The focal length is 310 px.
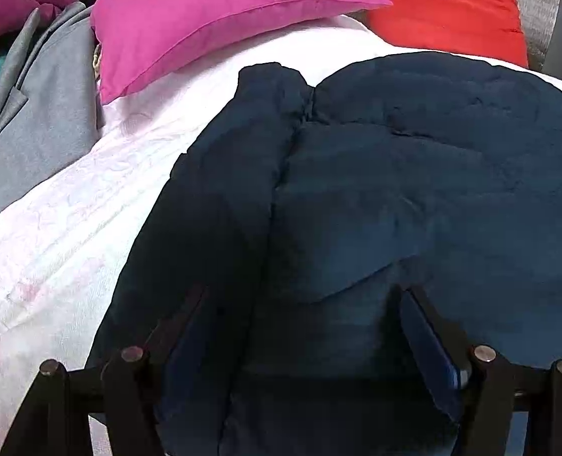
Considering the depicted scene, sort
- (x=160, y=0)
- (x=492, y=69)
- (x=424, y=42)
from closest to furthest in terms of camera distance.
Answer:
(x=492, y=69), (x=160, y=0), (x=424, y=42)

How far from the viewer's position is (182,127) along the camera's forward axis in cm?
35.8

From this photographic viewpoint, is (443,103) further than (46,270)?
No

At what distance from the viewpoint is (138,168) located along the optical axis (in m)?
0.30

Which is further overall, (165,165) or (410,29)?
(410,29)

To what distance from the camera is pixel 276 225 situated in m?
0.15

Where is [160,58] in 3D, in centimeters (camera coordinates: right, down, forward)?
(-13.7, -18.3, 28.4)

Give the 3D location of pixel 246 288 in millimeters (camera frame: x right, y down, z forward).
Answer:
(-15, 26, 130)

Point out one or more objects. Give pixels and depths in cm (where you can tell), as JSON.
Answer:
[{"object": "white bedspread", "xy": [29, 259]}, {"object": "navy padded jacket", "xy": [431, 194], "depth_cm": 14.1}, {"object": "grey garment", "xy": [35, 118]}, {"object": "pink pillow", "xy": [204, 8], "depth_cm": 27.6}]

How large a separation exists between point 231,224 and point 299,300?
53mm

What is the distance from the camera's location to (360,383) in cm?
9.8

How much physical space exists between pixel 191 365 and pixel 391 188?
12.2 cm

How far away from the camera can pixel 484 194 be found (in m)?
0.14

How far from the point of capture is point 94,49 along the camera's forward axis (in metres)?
0.38

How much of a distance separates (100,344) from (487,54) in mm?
738

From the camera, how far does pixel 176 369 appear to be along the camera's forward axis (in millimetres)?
77

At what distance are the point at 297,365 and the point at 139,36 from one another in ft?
1.14

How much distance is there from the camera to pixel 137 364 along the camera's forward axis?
70 millimetres
